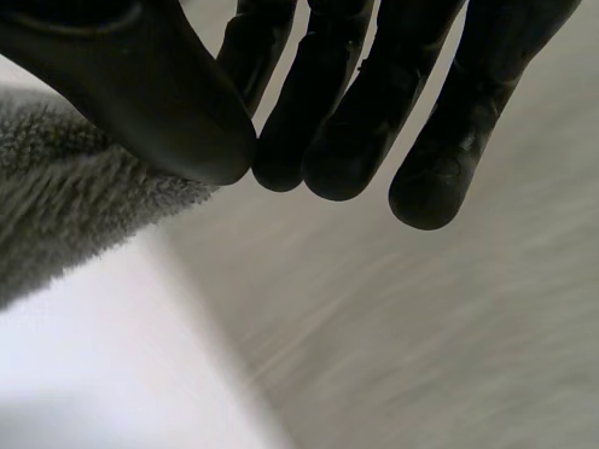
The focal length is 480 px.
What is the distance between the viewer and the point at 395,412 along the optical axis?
19.43 inches

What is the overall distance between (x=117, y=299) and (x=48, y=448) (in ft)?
0.69

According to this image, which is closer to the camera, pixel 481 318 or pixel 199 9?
pixel 481 318

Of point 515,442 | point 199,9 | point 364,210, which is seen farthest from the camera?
point 199,9

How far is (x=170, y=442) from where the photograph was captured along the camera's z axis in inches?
16.22

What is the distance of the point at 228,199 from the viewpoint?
650mm

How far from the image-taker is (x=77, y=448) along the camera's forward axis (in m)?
0.34

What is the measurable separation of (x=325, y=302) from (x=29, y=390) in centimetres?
31.6

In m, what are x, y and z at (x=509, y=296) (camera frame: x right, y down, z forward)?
(0.206, 0.071, 0.475)

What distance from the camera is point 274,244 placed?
1.974 feet

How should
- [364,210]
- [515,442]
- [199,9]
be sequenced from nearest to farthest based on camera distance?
[515,442] < [364,210] < [199,9]

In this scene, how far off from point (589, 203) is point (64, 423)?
497 millimetres

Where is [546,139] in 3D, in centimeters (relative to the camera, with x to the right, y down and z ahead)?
(25.1, -8.7, 49.5)

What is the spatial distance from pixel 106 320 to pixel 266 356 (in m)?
0.19

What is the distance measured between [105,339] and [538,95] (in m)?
0.50

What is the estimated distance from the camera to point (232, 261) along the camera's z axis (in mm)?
623

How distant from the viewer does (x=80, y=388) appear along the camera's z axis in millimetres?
381

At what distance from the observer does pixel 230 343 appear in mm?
595

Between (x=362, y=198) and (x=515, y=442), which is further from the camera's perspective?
(x=362, y=198)

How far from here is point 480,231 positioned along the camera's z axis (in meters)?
0.50

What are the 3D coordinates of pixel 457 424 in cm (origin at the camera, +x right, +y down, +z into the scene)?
(15.4, 19.5, 46.7)

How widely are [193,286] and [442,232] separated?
12.95 inches

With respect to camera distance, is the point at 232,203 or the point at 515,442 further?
the point at 232,203
